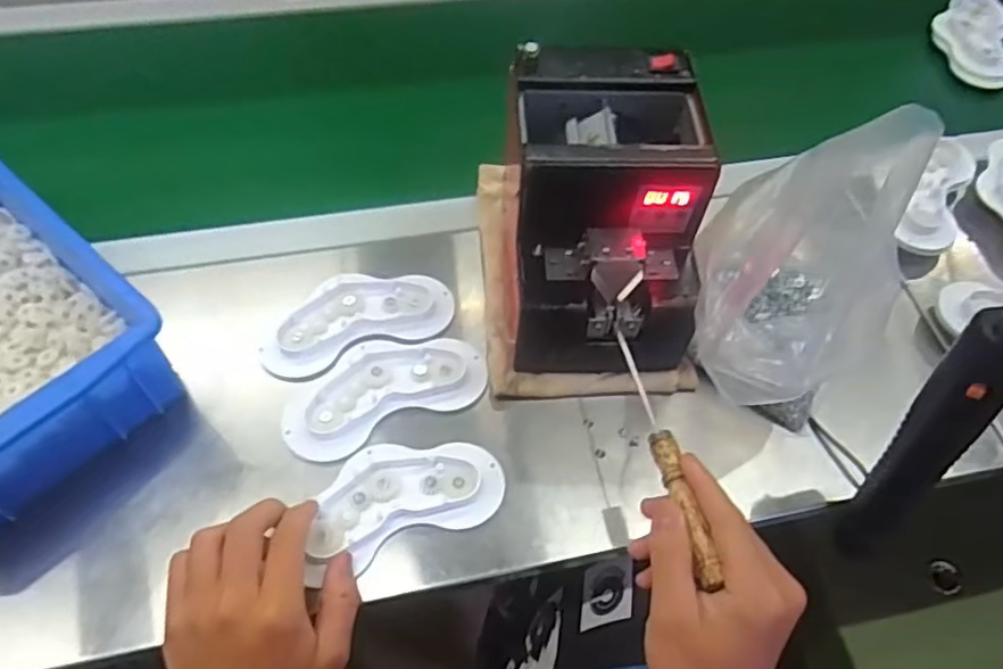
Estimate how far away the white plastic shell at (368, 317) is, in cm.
53.5
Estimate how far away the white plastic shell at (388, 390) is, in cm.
50.3
